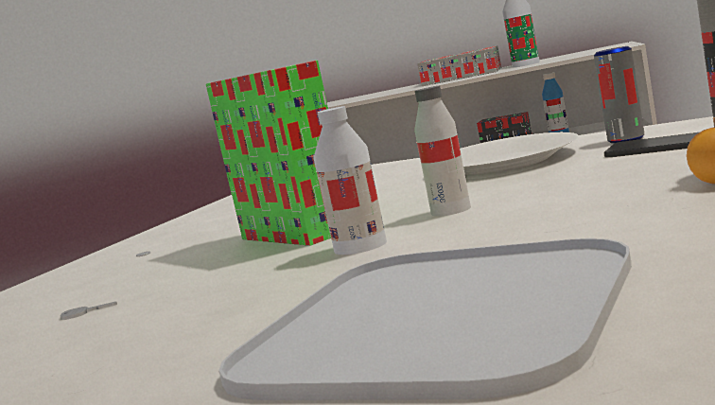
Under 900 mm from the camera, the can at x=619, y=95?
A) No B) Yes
A

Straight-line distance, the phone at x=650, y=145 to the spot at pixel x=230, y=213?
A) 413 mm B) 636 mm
B

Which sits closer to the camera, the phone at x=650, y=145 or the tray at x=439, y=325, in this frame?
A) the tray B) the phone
A

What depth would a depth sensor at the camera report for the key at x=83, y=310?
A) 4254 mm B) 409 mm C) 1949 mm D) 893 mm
D

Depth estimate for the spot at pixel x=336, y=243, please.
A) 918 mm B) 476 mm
A

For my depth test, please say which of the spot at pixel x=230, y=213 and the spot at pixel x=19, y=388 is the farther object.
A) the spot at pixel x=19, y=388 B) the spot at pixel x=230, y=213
B

